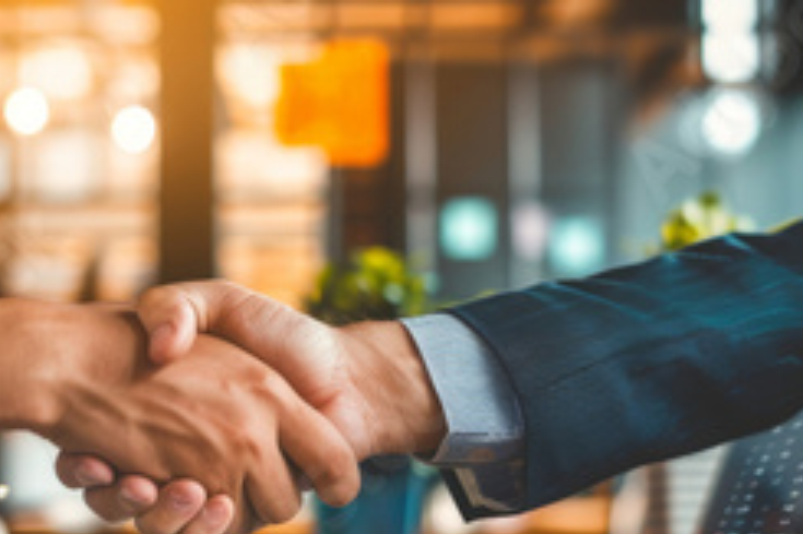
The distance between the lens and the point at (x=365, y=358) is 67.7 cm.
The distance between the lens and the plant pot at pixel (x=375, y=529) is 103.1 cm.
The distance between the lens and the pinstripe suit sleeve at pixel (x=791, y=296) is 61.5 cm.
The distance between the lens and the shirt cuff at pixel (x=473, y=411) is 62.6 cm.
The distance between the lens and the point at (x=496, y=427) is 62.2 cm.
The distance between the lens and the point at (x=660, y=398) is 60.6 cm.
